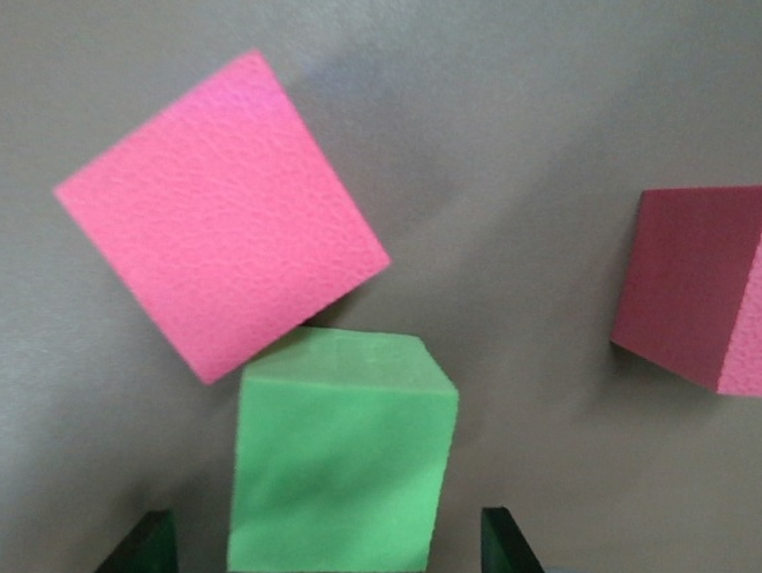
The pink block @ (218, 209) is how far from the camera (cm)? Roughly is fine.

12

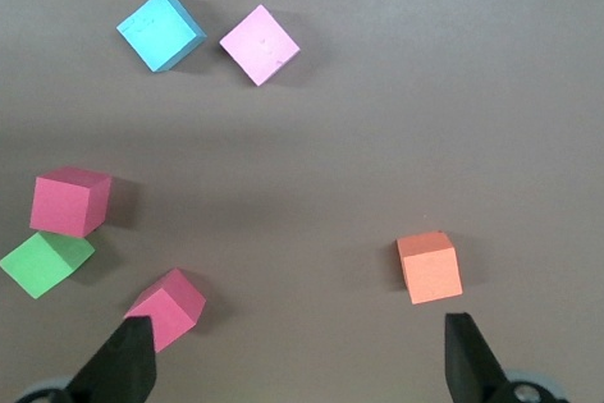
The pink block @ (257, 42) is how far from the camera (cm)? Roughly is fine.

52

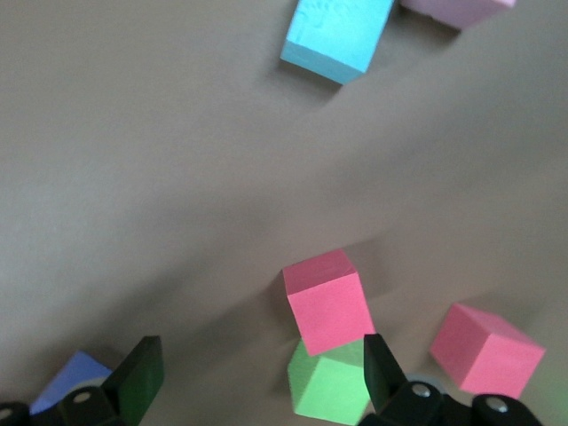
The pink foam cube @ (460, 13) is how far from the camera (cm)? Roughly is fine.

26

